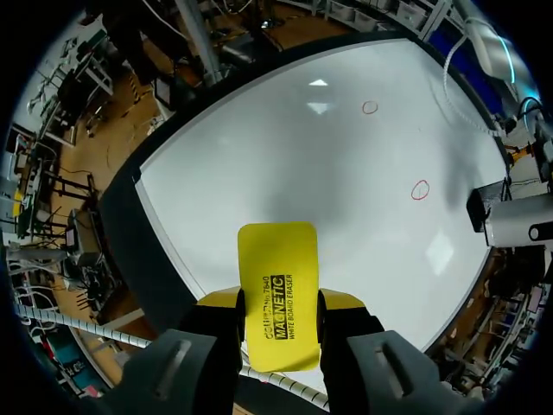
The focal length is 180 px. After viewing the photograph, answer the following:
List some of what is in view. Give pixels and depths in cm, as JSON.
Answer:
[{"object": "yellow eraser", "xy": [279, 293], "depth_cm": 9.3}]

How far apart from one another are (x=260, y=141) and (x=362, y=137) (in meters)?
0.148

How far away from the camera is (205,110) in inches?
9.65

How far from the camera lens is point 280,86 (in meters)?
0.246

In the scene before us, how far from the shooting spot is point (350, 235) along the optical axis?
0.217 m

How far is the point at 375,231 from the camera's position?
0.711 ft

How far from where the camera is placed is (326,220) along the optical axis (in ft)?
0.722

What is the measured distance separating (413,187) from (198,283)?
340mm

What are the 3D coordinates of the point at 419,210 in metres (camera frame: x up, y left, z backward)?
(0.002, -0.210, -0.218)

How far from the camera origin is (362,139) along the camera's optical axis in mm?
232

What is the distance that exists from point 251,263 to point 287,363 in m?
0.069

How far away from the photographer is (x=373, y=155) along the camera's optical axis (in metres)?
0.229

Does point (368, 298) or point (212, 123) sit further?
point (212, 123)

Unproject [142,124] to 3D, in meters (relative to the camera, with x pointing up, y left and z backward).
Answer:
(0.747, 1.186, -1.086)

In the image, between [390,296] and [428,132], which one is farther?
[428,132]

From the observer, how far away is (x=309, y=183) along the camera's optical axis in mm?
226

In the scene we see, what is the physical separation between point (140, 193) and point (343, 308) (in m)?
0.312
